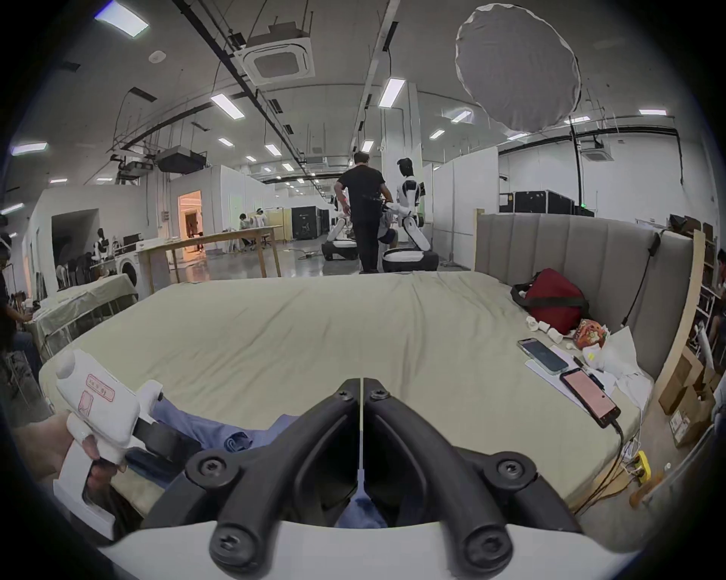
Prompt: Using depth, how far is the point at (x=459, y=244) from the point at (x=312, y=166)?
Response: About 6.70 metres.

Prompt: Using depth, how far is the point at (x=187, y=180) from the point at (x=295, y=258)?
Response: About 5.51 metres.

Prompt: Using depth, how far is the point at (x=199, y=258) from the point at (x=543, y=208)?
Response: About 8.94 metres.

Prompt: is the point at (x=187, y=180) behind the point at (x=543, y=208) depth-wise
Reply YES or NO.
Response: YES

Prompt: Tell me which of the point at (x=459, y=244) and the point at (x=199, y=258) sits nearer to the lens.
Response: The nearer one is the point at (x=459, y=244).

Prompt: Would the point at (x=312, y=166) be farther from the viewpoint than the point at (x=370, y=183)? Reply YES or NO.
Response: YES

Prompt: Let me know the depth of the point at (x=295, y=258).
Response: Roughly 4.42 metres from the viewpoint.

